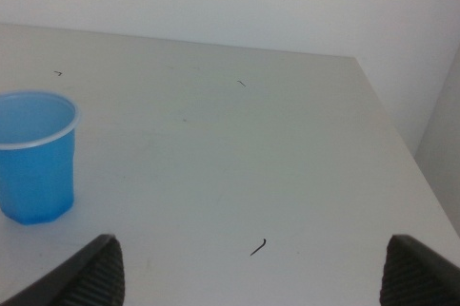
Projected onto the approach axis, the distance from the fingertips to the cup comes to 18.7 cm.
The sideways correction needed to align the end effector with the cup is 15.8 cm left.
